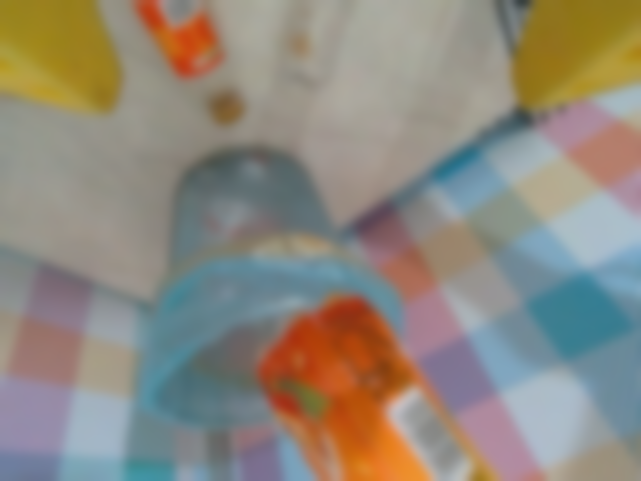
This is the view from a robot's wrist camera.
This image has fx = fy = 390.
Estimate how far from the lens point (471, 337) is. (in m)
0.546 m
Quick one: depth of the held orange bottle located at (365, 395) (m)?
0.143 m
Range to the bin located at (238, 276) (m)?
0.345 m
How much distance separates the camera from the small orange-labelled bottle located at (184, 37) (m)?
0.365 m
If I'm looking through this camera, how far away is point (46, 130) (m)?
0.451 m
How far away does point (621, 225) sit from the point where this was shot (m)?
0.506 m
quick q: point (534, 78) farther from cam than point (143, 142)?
Nope
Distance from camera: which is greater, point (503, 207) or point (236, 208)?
Point (503, 207)
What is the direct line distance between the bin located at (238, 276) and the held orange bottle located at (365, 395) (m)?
0.222 m
